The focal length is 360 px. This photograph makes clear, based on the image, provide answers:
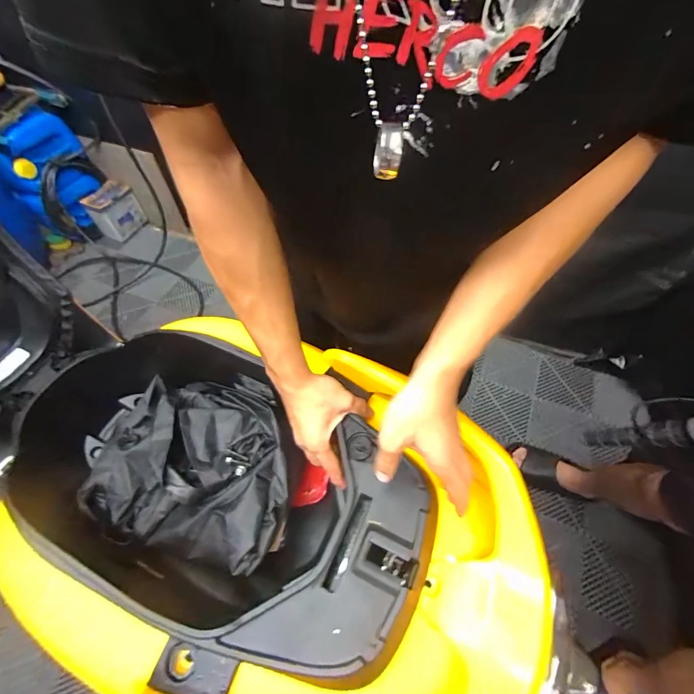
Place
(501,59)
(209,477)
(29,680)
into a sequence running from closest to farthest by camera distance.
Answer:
(501,59) → (209,477) → (29,680)

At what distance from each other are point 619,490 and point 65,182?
94.83 inches

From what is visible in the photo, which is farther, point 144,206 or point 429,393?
point 144,206

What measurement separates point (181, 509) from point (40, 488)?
0.934 ft

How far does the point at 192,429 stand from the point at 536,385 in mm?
1234

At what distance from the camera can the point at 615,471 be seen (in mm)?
1077

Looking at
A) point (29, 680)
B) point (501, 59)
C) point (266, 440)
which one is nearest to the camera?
point (501, 59)

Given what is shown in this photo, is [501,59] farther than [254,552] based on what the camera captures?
No

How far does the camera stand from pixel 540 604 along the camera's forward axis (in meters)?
0.359

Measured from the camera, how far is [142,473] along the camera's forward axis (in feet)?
1.974

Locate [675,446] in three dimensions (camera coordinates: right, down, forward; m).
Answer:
(0.571, 0.174, 0.620)

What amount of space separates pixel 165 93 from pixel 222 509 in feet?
1.597

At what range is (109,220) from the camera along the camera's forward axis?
1690 mm

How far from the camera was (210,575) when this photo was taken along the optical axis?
1.714 feet

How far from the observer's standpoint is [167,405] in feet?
1.874

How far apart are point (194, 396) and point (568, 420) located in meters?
1.231

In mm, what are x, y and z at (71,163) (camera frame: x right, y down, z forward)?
(-1212, -805, 1565)

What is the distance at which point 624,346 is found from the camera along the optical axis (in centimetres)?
129.9

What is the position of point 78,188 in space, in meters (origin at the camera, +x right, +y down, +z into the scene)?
(-1.221, -0.718, 1.617)

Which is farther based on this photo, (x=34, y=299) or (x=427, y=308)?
(x=34, y=299)

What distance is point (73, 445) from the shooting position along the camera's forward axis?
70.3 cm

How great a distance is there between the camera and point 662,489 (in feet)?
2.060

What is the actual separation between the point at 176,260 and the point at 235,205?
1552mm
